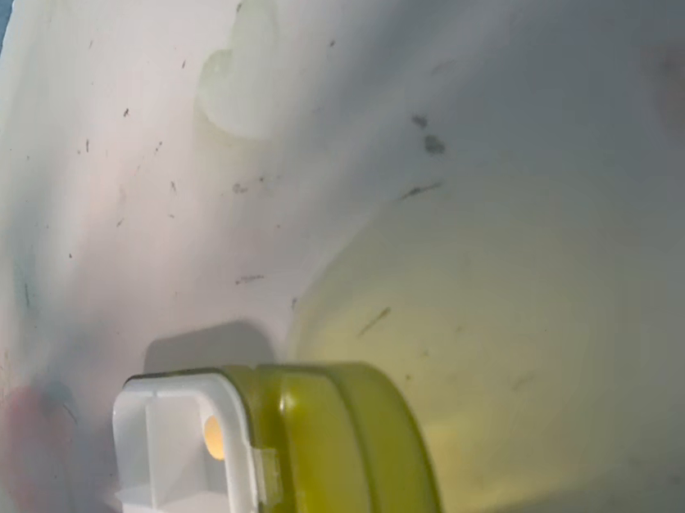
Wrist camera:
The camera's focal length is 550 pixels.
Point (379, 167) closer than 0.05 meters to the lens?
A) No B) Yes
A)
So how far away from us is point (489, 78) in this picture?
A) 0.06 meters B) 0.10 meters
B)
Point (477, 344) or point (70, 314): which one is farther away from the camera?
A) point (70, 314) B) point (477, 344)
A)
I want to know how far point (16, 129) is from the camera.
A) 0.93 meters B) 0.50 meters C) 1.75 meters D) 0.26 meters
D)
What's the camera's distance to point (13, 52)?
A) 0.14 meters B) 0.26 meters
B)
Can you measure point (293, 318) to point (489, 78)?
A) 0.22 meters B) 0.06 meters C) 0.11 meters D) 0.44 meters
B)
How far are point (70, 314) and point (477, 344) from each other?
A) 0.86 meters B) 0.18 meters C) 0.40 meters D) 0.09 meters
B)
